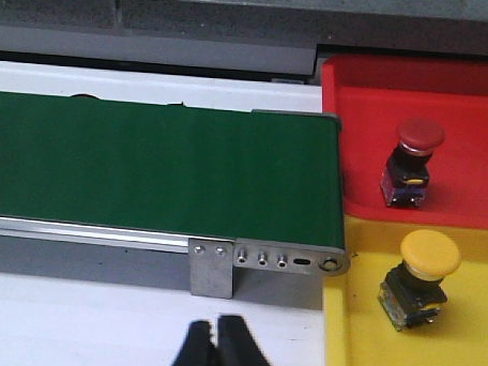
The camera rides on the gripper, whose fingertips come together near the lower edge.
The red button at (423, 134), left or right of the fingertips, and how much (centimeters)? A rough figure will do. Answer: The left/right displacement of the red button at (423, 134) relative to the tool tip is 17 centimeters right.
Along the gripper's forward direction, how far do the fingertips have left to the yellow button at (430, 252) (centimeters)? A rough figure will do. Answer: The gripper's remaining advance to be level with the yellow button at (430, 252) is 22 centimeters.
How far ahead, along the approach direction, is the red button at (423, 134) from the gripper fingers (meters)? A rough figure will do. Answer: Along the gripper's pointing direction, the red button at (423, 134) lies ahead of the fingertips by 0.33 meters.
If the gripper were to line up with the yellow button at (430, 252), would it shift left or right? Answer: For alignment with the yellow button at (430, 252), the direction of travel is right.
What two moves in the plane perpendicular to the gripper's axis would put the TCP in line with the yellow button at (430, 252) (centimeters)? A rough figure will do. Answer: The in-plane displacement from the gripper axis to the yellow button at (430, 252) amounts to 14 centimeters right and 7 centimeters down.
